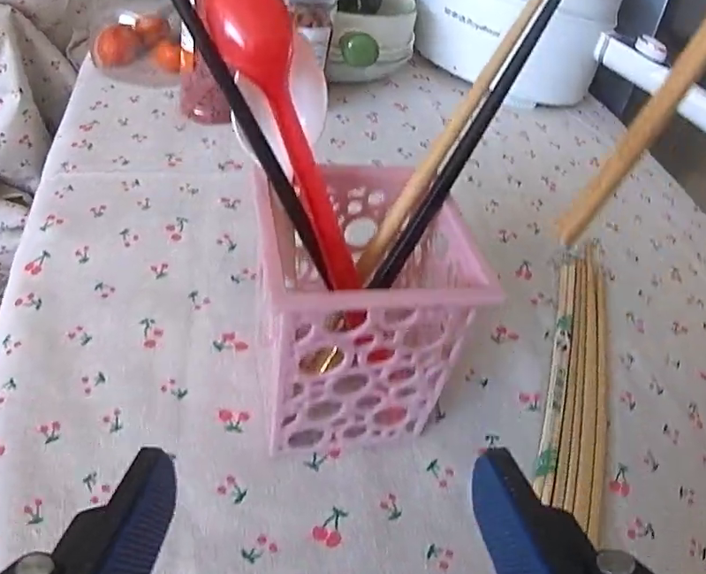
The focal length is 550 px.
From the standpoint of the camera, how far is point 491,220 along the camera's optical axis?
37.9 cm

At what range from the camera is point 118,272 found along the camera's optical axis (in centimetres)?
28.1

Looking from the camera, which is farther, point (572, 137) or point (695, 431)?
point (572, 137)

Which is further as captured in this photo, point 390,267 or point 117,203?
point 117,203

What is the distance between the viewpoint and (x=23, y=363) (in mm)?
229

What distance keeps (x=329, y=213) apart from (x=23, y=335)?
17.2cm

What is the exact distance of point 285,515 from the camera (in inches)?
8.10

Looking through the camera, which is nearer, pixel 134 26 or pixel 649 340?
pixel 649 340

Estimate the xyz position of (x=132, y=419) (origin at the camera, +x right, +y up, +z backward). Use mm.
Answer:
(-98, -58, -223)

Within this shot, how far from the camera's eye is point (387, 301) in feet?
0.533

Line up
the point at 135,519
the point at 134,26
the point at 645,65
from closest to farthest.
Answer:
the point at 135,519 < the point at 134,26 < the point at 645,65

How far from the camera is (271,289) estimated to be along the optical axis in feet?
0.515

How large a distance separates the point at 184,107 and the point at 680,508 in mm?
434

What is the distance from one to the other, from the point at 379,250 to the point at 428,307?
5.3 cm

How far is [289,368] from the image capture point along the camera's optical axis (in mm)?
180

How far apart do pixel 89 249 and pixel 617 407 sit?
31.4 cm

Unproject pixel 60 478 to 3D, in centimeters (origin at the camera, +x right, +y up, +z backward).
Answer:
(-12.2, -8.0, -19.4)

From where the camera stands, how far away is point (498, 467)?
0.105 metres

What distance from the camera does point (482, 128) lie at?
0.653 ft

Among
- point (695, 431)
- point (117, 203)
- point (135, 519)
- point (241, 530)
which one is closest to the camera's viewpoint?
point (135, 519)

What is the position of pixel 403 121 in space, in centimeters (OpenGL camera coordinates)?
(4.4, 14.4, -45.7)

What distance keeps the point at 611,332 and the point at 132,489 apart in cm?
30.6

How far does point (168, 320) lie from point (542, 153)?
0.365 meters
